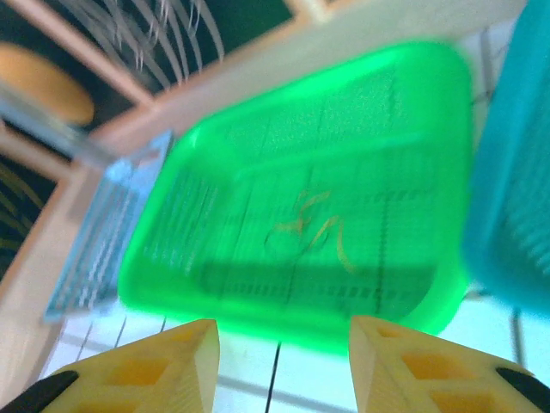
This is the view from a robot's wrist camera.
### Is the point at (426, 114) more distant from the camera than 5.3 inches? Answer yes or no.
Yes

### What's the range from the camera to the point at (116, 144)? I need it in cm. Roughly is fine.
76 centimetres

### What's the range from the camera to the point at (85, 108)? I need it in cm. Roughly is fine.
66 centimetres

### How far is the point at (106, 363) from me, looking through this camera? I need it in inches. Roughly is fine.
3 inches

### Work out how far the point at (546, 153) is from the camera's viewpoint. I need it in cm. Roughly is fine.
22 centimetres

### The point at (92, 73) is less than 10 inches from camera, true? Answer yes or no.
No

